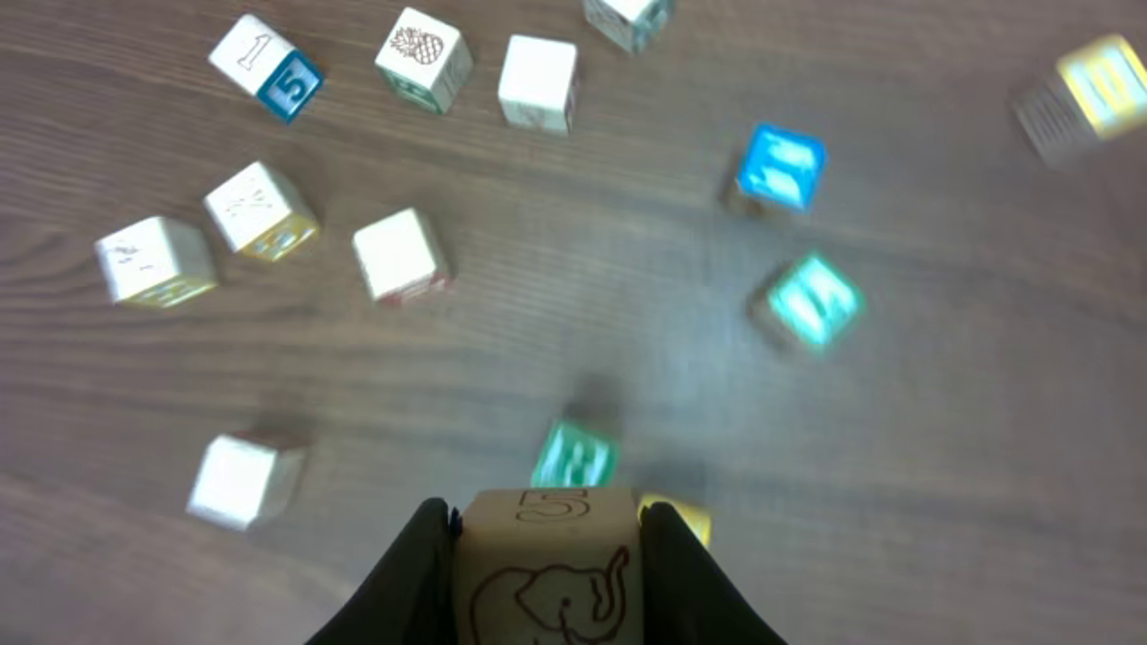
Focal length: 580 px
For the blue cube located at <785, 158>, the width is 3 centimeters.
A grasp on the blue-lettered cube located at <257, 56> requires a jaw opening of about 3 centimeters.
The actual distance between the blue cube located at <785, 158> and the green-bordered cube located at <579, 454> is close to 15 centimeters.
